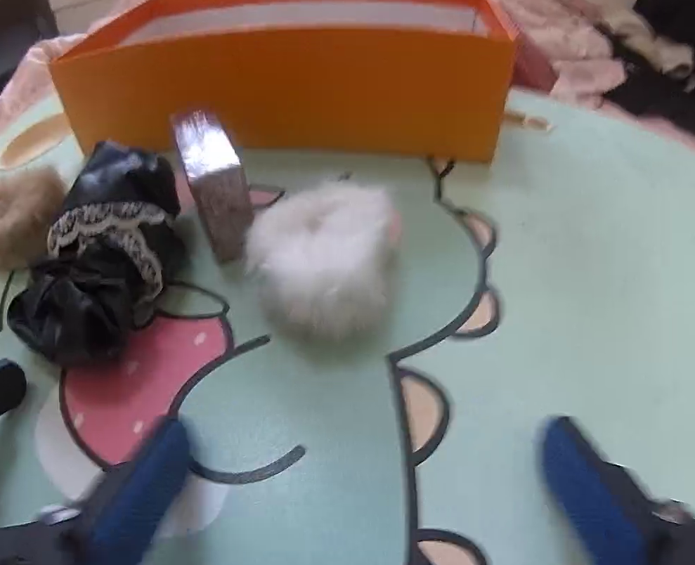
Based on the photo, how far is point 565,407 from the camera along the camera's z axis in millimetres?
123

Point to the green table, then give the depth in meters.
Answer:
(543, 313), 0.147 meters

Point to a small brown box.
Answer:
(216, 179)

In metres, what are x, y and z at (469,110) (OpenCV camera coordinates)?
(0.054, -0.079, 0.183)

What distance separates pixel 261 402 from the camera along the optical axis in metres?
0.127

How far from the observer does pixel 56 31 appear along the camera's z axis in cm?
105.6

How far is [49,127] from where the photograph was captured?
0.874 feet

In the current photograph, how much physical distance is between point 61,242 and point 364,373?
0.351 ft

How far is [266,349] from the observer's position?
139mm

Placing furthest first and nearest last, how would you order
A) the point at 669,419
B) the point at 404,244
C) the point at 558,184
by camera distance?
the point at 558,184, the point at 404,244, the point at 669,419

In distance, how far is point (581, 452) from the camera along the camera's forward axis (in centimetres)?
8.7

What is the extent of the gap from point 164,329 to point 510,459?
12.1 cm

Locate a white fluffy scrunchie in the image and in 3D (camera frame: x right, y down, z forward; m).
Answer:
(325, 256), at (-0.006, -0.007, 0.126)

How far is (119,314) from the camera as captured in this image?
4.78 inches

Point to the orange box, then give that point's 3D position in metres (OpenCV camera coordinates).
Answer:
(283, 88), at (-0.030, -0.089, 0.186)

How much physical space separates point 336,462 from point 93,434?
0.079 meters

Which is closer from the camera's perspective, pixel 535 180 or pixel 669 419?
pixel 669 419

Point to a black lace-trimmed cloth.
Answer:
(107,263)

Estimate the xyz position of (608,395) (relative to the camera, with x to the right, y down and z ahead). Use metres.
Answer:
(0.087, 0.037, 0.124)

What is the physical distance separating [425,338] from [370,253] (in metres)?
0.034

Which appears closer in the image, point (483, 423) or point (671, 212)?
point (483, 423)

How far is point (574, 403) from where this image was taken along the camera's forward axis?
0.123 metres
